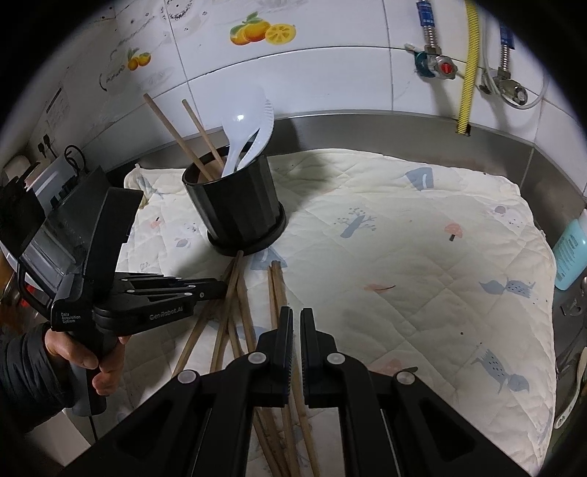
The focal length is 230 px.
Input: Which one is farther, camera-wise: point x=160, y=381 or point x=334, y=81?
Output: Point x=334, y=81.
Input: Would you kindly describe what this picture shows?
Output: A black two-fingered gripper reaches over a quilted cloth on a kitchen counter with several wooden sticks and a black pot of utensils, while a hand holds a similar black device at the left.
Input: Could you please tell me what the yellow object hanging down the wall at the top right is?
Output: It is a yellow corrugated hose or pipe.
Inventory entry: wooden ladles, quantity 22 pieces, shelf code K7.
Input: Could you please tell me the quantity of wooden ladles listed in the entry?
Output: 22 pieces
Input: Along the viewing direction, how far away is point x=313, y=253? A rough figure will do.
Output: 265 mm.
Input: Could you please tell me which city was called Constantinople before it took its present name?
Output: Istanbul was formerly called Constantinople.
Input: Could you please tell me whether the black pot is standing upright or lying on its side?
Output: The black pot is standing upright.
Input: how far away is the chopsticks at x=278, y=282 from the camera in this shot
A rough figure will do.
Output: 243 mm.
